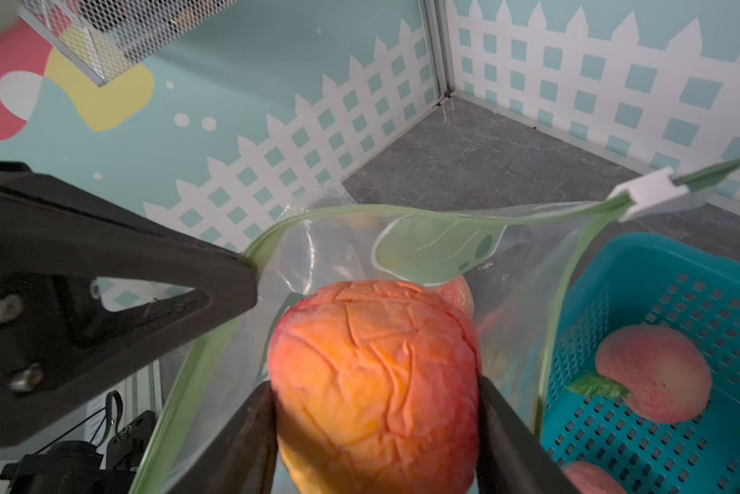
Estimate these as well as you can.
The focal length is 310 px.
Looking down from my wrist, is the green leaf at (x=591, y=385) off to my left?
[a] Yes
[b] No
Answer: b
Looking down from my wrist, is the basket at (x=710, y=465) off to my left?
[a] Yes
[b] No
Answer: b
you're the gripper. is the peach at (x=374, y=356) less than 4cm from your fingertips?
[a] No
[b] Yes
Answer: b
Say the depth of the green leaf at (x=591, y=385).
[a] 133.9cm
[b] 61.5cm
[c] 28.2cm
[d] 13.0cm
Answer: c
Does the TCP fall short of the basket at (x=710, y=465) after 4cm along its heading?
[a] No
[b] Yes
Answer: b
For the gripper to line up with the basket at (x=710, y=465), what vertical move in the gripper's frame is needed?
[a] 17.8cm down
[b] 17.8cm up
Answer: a
